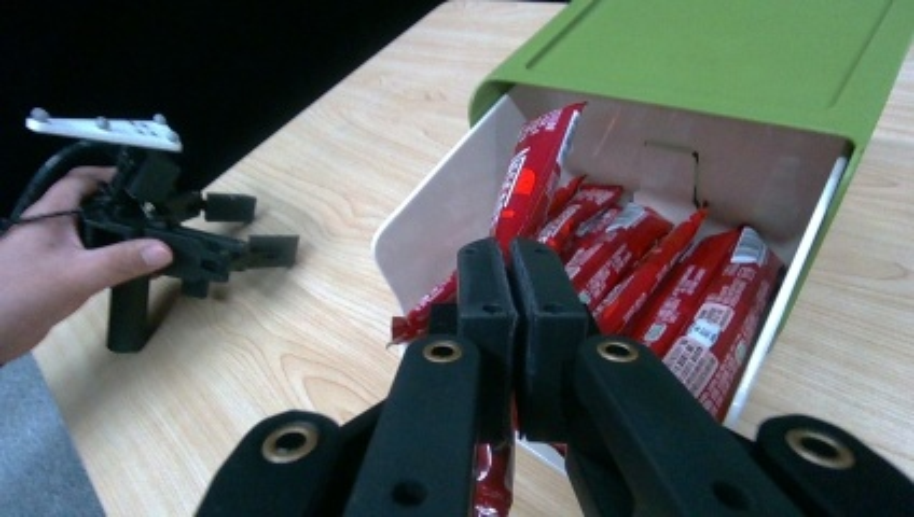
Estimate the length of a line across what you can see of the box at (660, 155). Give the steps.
Actual size: about 14.1 cm
Edges: (485, 80), (826, 227)
Size in the image = sqrt((826 - 485)^2 + (227 - 80)^2) = 371 px
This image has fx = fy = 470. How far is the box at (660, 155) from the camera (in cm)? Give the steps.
Distance from the camera = focal length * actual size / size in the image = 470 * 14.1 / 371 = 17.9 cm
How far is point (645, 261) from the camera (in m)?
0.198
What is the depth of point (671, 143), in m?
0.218
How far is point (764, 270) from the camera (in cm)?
19.7
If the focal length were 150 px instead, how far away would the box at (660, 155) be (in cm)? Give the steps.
Distance from the camera = focal length * actual size / size in the image = 150 * 14.1 / 371 = 5.7 cm
